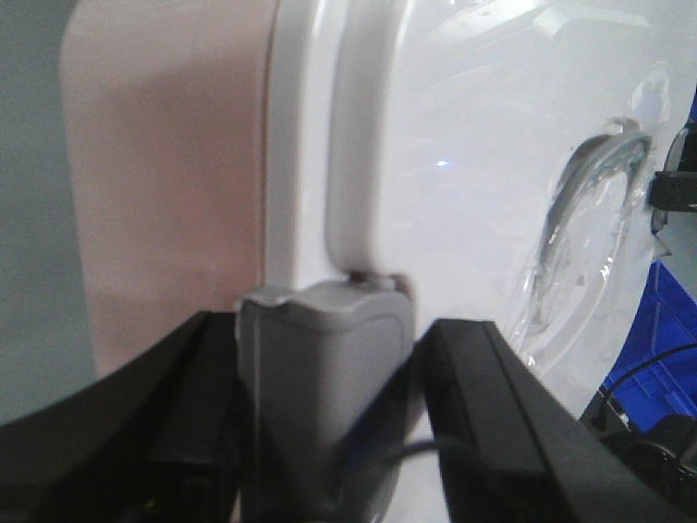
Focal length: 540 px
### Roughly how far is the spot at [210, 275] from the spot at [529, 117] in the actual scene? Round it.
Somewhere around 4 inches.

### Which is closer to the camera if you compare the grey latch located at [327, 382] and the white bin located at [468, 162]?
The grey latch is in front.

### depth from camera for the spot at [157, 316]
Round it.
The depth is 5 inches.

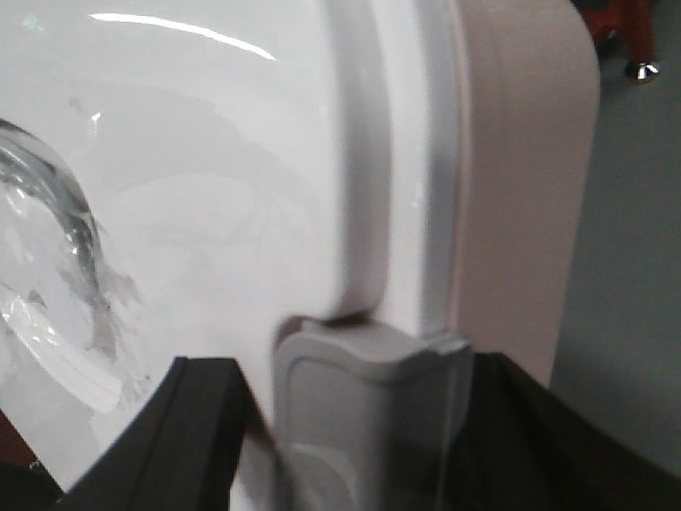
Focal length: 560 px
### Roughly how far is the spot at [75, 147] from the grey latch located at [367, 441] in the actual scene? Round it.
Somewhere around 3 inches.

### Which is closer to the camera if you compare the spot at [75, 147] and the grey latch located at [367, 441]?
The grey latch located at [367, 441] is in front.

### depth from camera for the spot at [498, 331]
Round it.
The depth is 4 inches.

